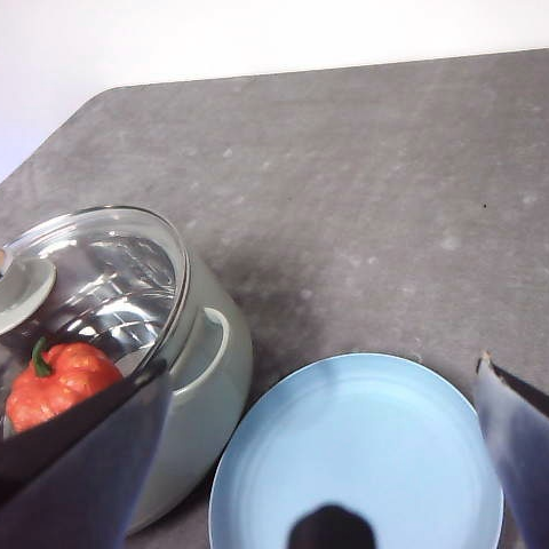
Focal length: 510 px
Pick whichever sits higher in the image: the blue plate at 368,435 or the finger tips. The finger tips.
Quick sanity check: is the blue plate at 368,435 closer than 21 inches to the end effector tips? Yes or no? Yes.
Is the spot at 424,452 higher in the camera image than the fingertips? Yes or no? No.
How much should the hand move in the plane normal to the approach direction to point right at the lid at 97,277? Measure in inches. 8.0 left and 4.0 down
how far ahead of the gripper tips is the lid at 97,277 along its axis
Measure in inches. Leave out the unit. 12.7
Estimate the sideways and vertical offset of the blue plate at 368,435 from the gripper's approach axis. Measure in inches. 1.4 right and 7.1 down
